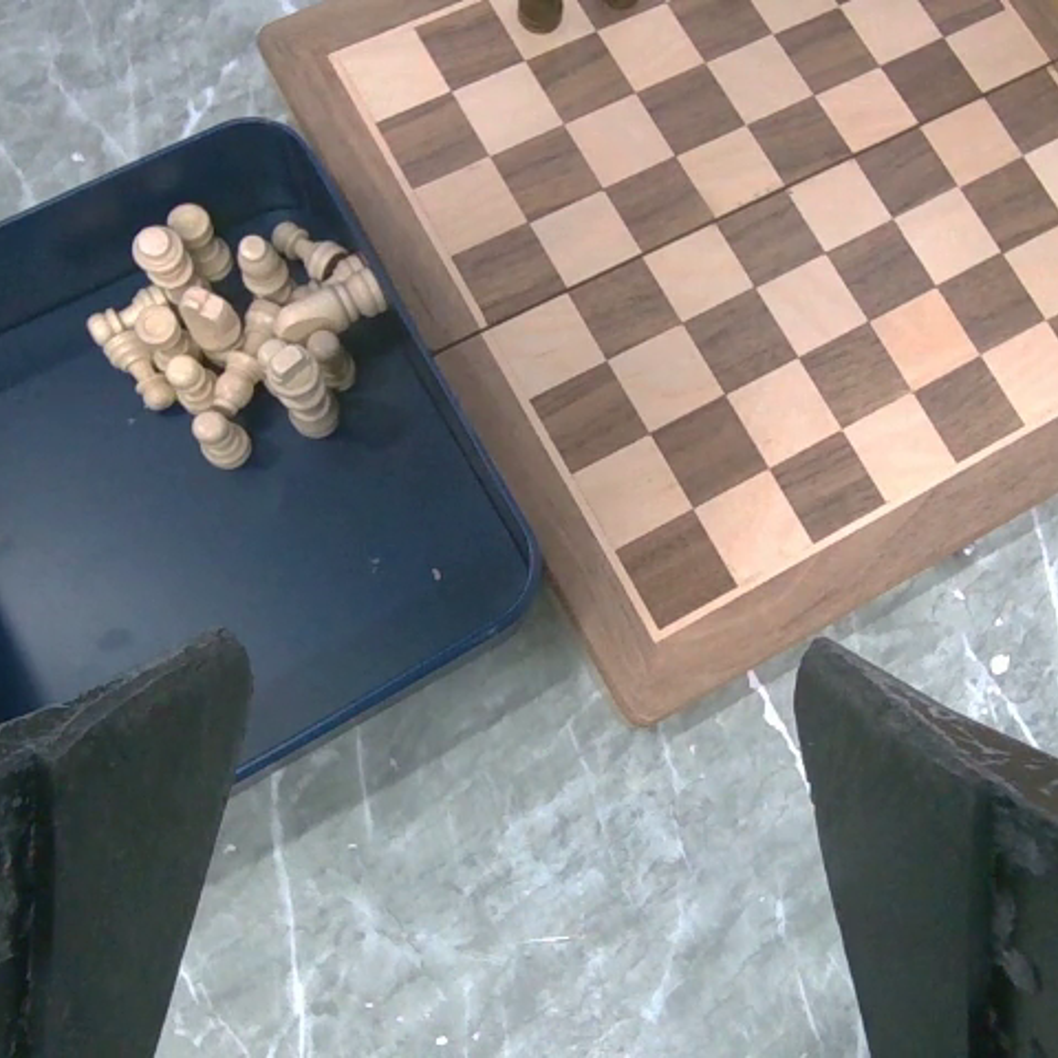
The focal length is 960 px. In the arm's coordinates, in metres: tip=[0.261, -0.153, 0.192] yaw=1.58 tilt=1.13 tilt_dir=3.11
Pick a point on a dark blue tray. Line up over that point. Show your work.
Dark blue tray: pixel (31, 538)
Spot straight below the gripper: (492, 710)
Gap right in the picture: about -0.160 m
Gap up in the picture: about 0.055 m
Picture right, in the arm's axes = (cos(yaw), sin(yaw)) = (cos(1.58), sin(1.58)) = (-0.009, 1.000)
Picture up, in the arm's axes = (-sin(yaw), cos(yaw)) = (-1.000, -0.009)
Move = gap right * picture right + gap up * picture up = -0.160 * (-0.009, 1.000) + 0.055 * (-1.000, -0.009) = (-0.054, -0.160) m
Goal = tip + move = (0.261, -0.153) + (-0.054, -0.160) = (0.207, -0.313) m
Distance to move = sqrt((-0.054)^2 + (-0.160)^2) = 0.169 m
Lined up before the move (within 0.02 m)? 0.169 >= 0.02, so no
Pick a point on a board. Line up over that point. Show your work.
Board: pixel (816, 276)
Spot straight below the gripper: (492, 710)
Gap right in the picture: about 0.112 m
Gap up in the picture: about 0.155 m
Picture right, in the arm's axes = (cos(yaw), sin(yaw)) = (cos(1.58), sin(1.58)) = (-0.009, 1.000)
Picture up, in the arm's axes = (-sin(yaw), cos(yaw)) = (-1.000, -0.009)
Move = gap right * picture right + gap up * picture up = 0.112 * (-0.009, 1.000) + 0.155 * (-1.000, -0.009) = (-0.156, 0.111) m
Goal = tip + move = (0.261, -0.153) + (-0.156, 0.111) = (0.105, -0.042) m
Distance to move = sqrt((-0.156)^2 + 0.111^2) = 0.191 m
Lined up before the move (within 0.02 m)? 0.191 >= 0.02, so no
